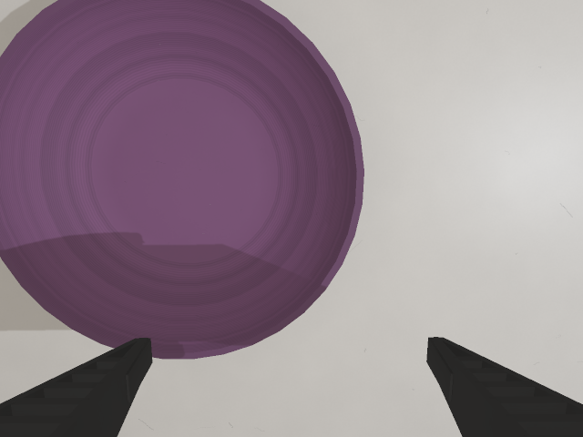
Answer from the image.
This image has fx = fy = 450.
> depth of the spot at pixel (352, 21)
20 centimetres or so.
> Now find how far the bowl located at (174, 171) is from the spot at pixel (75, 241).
Best guess: 5 centimetres.
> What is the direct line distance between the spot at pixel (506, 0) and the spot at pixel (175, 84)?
Estimated: 15 centimetres.
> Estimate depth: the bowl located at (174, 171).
About 20 centimetres from the camera.
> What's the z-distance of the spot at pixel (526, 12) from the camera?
I'd say 20 centimetres.
